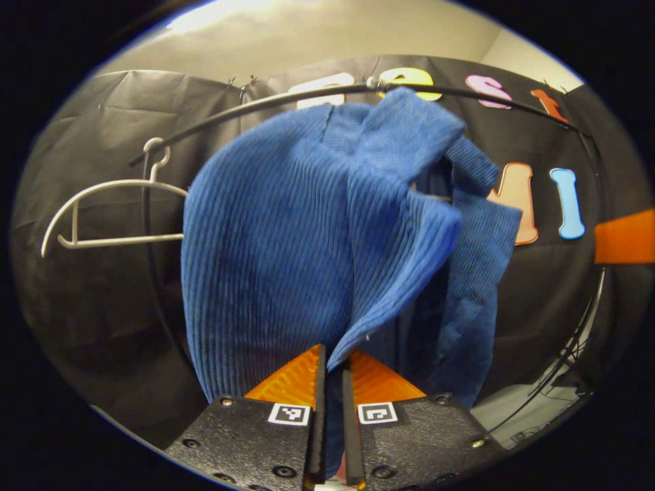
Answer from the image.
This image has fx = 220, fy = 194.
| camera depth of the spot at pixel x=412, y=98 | 0.095 metres |
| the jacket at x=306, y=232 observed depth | 0.108 metres |
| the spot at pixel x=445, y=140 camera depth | 0.079 metres |
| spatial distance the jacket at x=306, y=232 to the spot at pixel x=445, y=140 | 0.085 metres |
